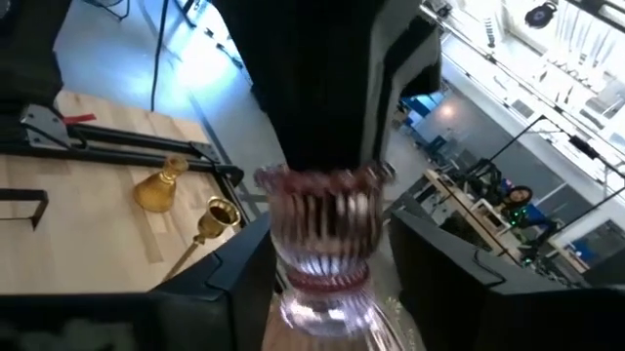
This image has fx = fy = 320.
depth at the spot at pixel (129,326) - 0.03 m
the spot at pixel (89,85) depth from viewpoint - 1.96 m
the spot at pixel (100,156) camera distance - 0.53 m
true distance the spot at pixel (298,148) to the spot at pixel (129,326) - 0.07 m
lens-to-spot at pixel (298,148) distance - 0.09 m
lens-to-spot at pixel (541,176) distance - 3.54 m
nearer of the spot at pixel (520,208) and the spot at pixel (525,53) - The spot at pixel (520,208)
